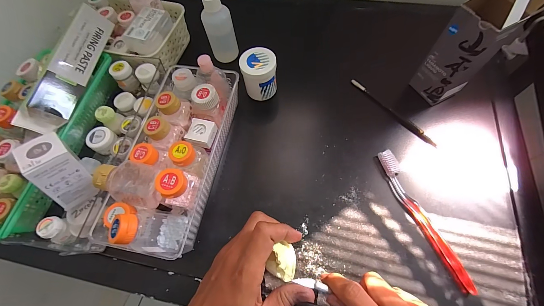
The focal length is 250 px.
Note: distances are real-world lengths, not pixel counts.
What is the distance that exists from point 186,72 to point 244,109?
4.48 inches

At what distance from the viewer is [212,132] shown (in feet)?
1.13

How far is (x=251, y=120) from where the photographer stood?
0.46 m

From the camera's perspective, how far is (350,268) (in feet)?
0.99

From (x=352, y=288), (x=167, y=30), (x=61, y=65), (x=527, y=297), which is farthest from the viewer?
(x=167, y=30)

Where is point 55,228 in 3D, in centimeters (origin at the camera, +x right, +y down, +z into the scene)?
(-26.7, 9.2, 30.3)

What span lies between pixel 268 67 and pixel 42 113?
12.29 inches

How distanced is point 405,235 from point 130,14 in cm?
54.8

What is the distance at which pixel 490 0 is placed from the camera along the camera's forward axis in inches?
11.84

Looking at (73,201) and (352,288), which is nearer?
(352,288)

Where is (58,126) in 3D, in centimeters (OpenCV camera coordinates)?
(-30.5, -3.8, 35.3)

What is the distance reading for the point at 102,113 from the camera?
368mm

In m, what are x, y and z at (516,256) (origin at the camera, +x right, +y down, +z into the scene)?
(0.293, 0.124, 0.295)

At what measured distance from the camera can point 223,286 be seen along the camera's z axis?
0.24m

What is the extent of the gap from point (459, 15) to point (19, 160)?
20.87 inches

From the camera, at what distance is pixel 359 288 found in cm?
23.4

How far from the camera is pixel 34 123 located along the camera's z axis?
1.094 feet

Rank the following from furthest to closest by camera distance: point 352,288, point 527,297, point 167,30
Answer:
point 167,30 > point 527,297 > point 352,288

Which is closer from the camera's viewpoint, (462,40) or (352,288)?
(352,288)

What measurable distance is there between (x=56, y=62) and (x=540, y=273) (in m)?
0.68

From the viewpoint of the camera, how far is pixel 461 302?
280 mm

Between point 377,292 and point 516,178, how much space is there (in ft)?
0.85

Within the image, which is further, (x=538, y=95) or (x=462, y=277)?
(x=538, y=95)
